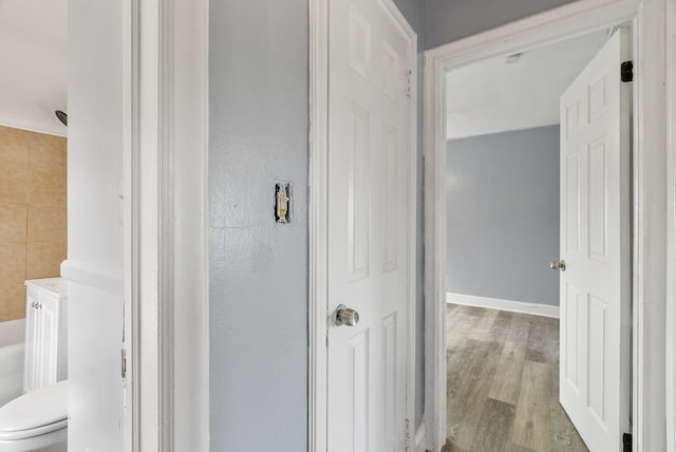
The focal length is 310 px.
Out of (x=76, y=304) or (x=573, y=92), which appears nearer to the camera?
(x=76, y=304)

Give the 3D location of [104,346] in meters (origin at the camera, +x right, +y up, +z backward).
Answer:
(-0.69, -0.35, -0.92)

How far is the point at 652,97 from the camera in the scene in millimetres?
1129

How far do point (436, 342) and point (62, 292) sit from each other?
2.06 metres

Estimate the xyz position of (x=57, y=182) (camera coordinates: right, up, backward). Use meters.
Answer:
(-2.47, 0.39, -2.75)

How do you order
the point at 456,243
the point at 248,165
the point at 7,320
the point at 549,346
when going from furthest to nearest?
the point at 456,243 > the point at 549,346 > the point at 7,320 > the point at 248,165

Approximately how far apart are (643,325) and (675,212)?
0.42 m

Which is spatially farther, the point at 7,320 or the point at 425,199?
the point at 7,320

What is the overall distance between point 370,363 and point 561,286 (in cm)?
166

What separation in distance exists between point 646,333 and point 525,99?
107 inches

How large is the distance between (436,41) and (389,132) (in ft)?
2.26

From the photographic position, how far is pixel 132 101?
0.55 meters

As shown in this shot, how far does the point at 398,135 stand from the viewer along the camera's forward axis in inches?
54.2

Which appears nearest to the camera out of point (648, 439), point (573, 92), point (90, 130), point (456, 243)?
point (90, 130)

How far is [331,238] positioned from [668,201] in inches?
46.7

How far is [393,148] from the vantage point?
1340 mm

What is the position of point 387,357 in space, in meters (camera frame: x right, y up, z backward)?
(0.20, -0.55, -1.30)

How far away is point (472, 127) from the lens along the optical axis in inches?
159

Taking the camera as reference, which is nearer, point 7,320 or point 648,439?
point 648,439

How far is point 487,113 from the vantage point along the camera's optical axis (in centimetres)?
354

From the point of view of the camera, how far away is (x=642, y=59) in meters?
1.15

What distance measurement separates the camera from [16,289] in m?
2.55

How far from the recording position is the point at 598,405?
5.08 ft
